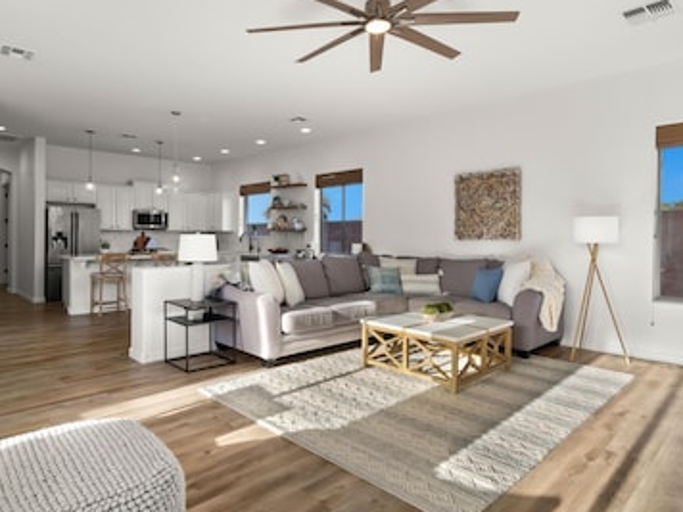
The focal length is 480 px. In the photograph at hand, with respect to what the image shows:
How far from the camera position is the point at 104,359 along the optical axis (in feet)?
14.4

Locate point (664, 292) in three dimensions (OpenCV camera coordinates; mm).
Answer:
(3018, 334, 4676)

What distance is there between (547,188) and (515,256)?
82 centimetres

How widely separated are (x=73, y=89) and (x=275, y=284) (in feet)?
9.93

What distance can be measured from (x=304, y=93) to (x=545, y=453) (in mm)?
4096

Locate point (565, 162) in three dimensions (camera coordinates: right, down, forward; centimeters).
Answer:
(232, -99, 511)

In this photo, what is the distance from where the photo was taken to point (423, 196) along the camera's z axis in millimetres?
6447

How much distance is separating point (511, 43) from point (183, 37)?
2.62 metres

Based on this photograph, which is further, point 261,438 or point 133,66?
point 133,66

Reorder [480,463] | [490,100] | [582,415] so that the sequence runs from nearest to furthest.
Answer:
[480,463] < [582,415] < [490,100]

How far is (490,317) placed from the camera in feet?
15.2

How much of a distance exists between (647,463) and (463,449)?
92cm

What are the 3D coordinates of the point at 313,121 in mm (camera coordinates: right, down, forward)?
(-397, -1846, 6531)

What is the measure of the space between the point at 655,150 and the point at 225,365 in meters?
4.38

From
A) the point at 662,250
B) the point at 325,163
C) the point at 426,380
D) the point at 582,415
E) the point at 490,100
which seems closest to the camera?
the point at 582,415

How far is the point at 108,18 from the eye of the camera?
131 inches

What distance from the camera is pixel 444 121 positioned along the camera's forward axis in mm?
6178

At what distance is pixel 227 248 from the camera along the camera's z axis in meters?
10.1

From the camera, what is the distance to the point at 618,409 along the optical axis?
3346 mm

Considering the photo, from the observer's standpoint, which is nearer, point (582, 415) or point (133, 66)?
point (582, 415)

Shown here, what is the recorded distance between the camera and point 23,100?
210 inches

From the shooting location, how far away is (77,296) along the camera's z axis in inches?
266
